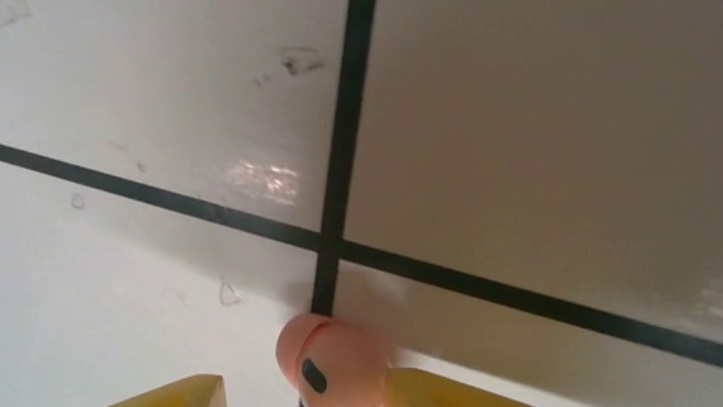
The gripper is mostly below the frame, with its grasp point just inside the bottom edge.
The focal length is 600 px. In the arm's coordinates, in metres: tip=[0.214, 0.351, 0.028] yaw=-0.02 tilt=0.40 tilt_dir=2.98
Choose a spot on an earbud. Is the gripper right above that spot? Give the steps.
Earbud: at (332, 371)
Where the gripper would land: (315, 381)
Offset right in the picture ≈ 0.002 m
Offset up in the picture ≈ 0.002 m
Picture right, in the arm's axes = (cos(yaw), sin(yaw)) = (cos(-0.02), sin(-0.02)) = (1.000, -0.020)
Picture up, in the arm's axes = (-sin(yaw), cos(yaw)) = (0.020, 1.000)
Move = offset right * picture right + offset up * picture up = 0.002 * (1.000, -0.020) + 0.002 * (0.020, 1.000) = (0.002, 0.002) m
Goal = tip + move = (0.214, 0.351) + (0.002, 0.002) = (0.216, 0.353) m
Length of the move = sqrt(0.002^2 + 0.002^2) = 0.003 m
Lined up (within 0.02 m)? 0.003 < 0.02, so yes
